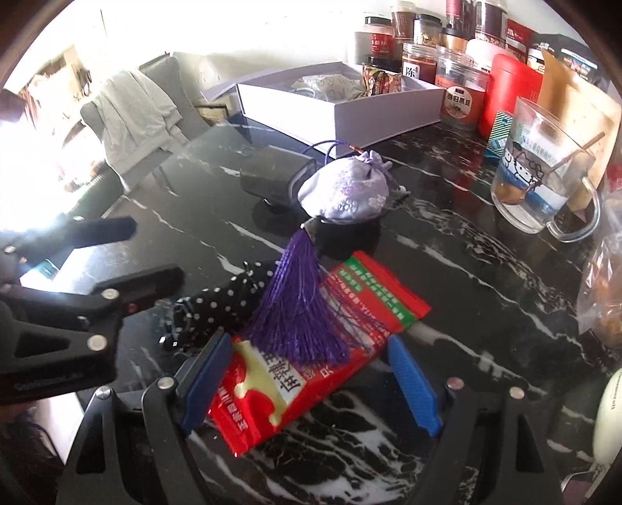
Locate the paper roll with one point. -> No paper roll in view, so I can't say.
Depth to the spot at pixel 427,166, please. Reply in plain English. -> 22.0 centimetres from the camera.
